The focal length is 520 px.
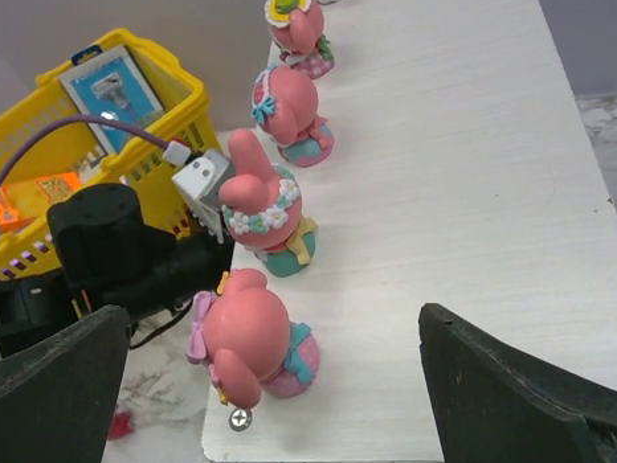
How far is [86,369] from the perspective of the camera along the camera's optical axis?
0.12 metres

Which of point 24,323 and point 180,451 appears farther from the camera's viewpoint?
point 180,451

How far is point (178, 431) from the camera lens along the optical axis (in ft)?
2.08

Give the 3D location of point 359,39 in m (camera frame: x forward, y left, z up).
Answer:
(0.401, -0.039, 0.146)

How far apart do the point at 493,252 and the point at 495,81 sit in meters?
0.13

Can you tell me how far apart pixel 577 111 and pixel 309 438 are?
0.22m

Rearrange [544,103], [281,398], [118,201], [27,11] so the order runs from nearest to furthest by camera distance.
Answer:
[281,398], [544,103], [118,201], [27,11]

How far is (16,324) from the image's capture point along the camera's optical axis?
1.268ft

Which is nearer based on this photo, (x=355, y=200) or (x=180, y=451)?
(x=355, y=200)

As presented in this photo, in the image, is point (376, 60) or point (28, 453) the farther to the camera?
point (376, 60)

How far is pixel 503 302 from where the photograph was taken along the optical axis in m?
0.24

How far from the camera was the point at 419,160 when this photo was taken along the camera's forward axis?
1.001 feet

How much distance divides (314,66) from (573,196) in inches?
7.98

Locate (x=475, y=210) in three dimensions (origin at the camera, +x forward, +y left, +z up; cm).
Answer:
(27.1, -8.6, 1.0)

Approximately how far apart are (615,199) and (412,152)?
1.507ft

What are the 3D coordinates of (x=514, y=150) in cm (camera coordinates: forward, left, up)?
(28.8, -11.2, 4.4)

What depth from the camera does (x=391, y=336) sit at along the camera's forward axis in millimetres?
242

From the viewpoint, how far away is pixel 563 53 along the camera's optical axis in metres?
0.72

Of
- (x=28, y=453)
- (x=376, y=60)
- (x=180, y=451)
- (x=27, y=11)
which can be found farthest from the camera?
(x=27, y=11)

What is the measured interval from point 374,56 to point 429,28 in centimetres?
4.4

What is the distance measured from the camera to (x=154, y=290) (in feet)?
1.45

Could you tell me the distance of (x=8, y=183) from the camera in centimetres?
82.6

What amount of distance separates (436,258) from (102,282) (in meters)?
0.28
